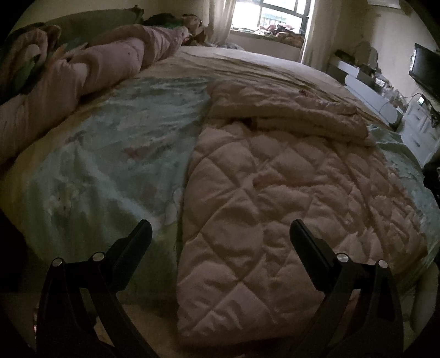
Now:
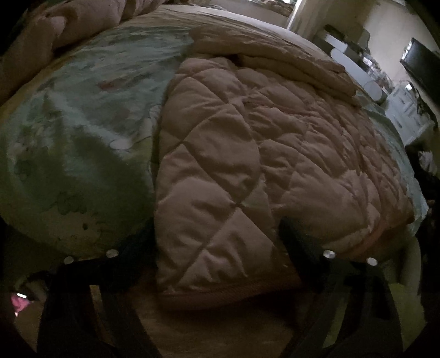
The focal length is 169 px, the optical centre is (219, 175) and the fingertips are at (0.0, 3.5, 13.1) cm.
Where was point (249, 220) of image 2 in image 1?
[248, 290]
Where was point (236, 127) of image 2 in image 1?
[244, 214]
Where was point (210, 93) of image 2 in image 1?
[223, 179]
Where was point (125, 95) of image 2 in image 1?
[151, 170]
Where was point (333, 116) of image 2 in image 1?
[342, 172]
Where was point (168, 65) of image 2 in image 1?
[187, 132]
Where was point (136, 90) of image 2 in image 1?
[160, 164]
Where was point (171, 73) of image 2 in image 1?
[190, 143]
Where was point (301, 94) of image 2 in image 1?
[311, 155]
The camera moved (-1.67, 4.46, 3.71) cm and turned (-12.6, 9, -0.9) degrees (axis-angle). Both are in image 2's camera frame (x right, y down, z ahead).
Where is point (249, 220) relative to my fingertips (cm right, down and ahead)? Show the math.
Same point in image 1: (248, 290)
Lens distortion: too large to triangulate
Depth ≈ 10.3 cm
Right of the camera ≈ 1.9 cm
Down from the camera ≈ 2.9 cm
From the fingertips = (right, down, depth) - fingertips = (1.9, 2.9, 10.3) - (0.0, 3.5, 13.1) = (1.9, -0.6, -2.8) cm
Would closing now pinch that exact spot? maybe
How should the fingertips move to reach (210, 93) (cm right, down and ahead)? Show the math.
Same point in image 1: (223, 179)
Lens distortion: too large to triangulate
Depth ≈ 15.4 cm
Right of the camera ≈ -1.0 cm
Down from the camera ≈ -8.0 cm
From the fingertips = (right, down, depth) - fingertips = (-1.0, -8.0, 15.4) - (0.0, 3.5, 13.1) = (-1.0, -11.5, 2.3) cm
Would closing now pinch that exact spot? no
